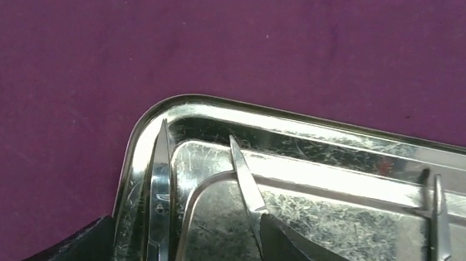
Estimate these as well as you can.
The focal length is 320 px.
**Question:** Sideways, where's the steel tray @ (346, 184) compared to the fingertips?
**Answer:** Right: 8.5 centimeters

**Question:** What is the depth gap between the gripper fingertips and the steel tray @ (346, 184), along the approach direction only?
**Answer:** Approx. 2.8 centimeters

